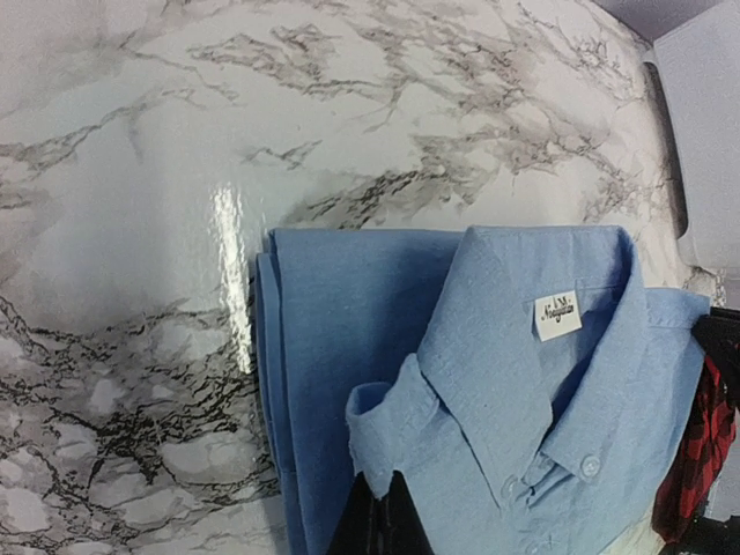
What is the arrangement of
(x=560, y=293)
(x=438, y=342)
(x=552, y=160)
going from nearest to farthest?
(x=438, y=342), (x=560, y=293), (x=552, y=160)

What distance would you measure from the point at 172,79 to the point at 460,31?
0.176 meters

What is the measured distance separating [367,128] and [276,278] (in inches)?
3.45

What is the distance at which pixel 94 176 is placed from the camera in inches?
4.71

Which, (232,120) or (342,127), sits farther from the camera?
(342,127)

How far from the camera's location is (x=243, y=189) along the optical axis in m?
0.148

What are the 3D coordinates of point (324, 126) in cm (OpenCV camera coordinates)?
(-2.4, -7.2, 16.5)

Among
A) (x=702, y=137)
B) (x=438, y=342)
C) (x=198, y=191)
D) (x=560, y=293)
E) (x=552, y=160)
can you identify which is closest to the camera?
(x=438, y=342)

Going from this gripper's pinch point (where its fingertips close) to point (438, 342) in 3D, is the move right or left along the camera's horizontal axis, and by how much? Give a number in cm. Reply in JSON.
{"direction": "right", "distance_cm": 1.8}

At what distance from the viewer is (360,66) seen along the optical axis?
175 mm

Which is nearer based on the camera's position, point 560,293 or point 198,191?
point 198,191

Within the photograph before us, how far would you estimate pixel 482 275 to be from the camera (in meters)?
0.126

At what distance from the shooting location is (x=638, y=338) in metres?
0.179

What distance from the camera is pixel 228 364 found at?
0.142 m

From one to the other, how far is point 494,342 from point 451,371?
0.020 meters

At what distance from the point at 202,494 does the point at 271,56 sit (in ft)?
0.632

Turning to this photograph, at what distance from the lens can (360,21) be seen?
0.176m

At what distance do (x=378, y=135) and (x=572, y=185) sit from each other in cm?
15.6

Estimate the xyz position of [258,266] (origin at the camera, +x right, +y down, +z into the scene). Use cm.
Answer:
(-4.2, -0.7, 13.5)

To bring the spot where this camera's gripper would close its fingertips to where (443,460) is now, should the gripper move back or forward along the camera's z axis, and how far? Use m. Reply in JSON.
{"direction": "forward", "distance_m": 0.026}

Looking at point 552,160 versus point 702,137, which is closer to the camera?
point 552,160

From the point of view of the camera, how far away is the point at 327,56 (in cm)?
16.7

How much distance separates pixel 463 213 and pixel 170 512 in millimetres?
197

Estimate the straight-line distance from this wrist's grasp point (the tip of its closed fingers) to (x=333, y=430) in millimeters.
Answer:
40

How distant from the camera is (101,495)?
112 mm

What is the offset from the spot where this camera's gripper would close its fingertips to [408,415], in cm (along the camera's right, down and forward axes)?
(0.8, -1.5, 1.7)

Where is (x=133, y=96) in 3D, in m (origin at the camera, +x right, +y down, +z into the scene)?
(-0.100, -0.078, 0.126)
